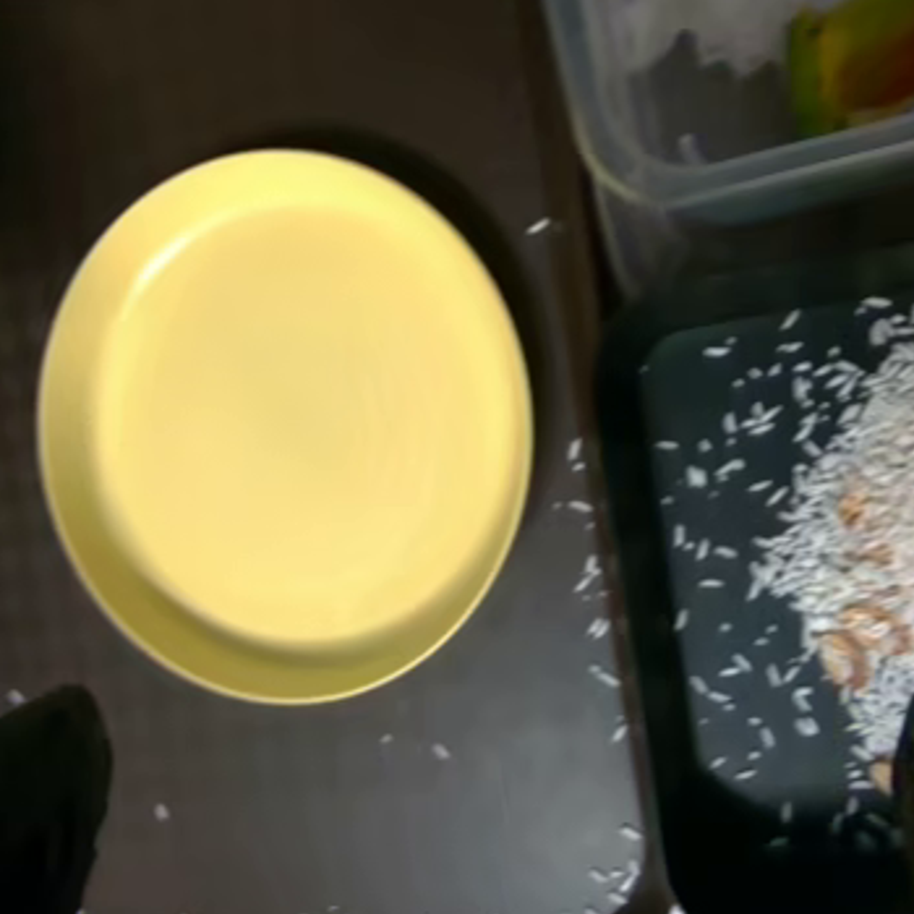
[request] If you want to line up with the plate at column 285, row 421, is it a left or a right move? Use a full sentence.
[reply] Relative to the end effector, the plate at column 285, row 421 falls on the left.
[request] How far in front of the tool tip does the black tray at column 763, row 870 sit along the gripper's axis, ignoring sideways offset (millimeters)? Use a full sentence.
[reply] The remaining forward travel before the fingers are even with the black tray at column 763, row 870 is 115 mm.
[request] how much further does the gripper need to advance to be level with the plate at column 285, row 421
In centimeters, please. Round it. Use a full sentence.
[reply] Along the tool axis, the plate at column 285, row 421 sits beyond the tool tip by 21 cm.
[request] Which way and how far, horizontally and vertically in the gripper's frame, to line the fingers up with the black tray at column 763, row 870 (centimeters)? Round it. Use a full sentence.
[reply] Aligning the claw with the black tray at column 763, row 870 in the tool frame takes 8 cm to the right and 16 cm down.
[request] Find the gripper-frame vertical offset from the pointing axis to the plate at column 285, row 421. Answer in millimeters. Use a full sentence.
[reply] The up/down offset of the plate at column 285, row 421 from the tool axis, in the tool frame, is 43 mm down.
